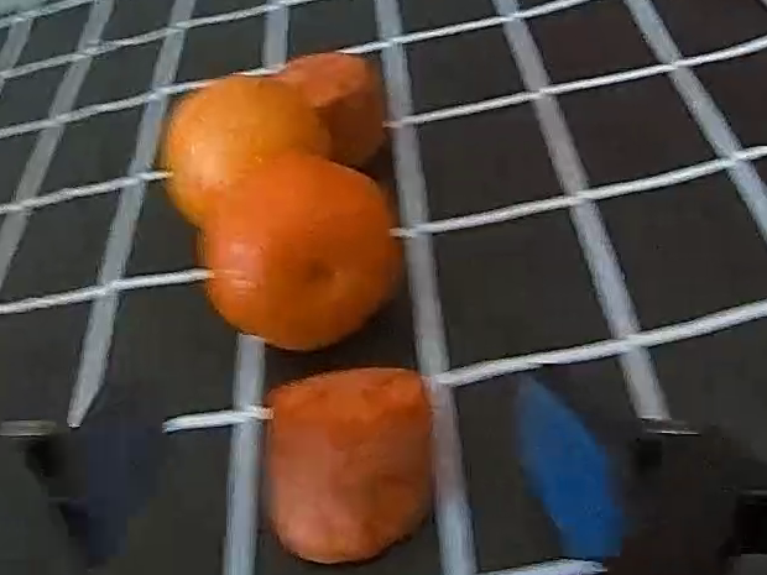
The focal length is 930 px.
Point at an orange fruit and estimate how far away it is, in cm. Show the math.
Position in the image: (299, 250)
Opposite edges: (215, 209), (389, 296)
Size in the image = √((389 − 215)² + (296 − 209)²) = 195 px
True size ≈ 3.9 cm
Distance from the camera = focal length × true size ÷ size in the image = 930 × 3.9 ÷ 195 = 18.6 cm
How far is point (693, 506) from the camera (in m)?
0.08
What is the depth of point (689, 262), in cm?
18.5
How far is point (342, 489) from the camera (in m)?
0.14
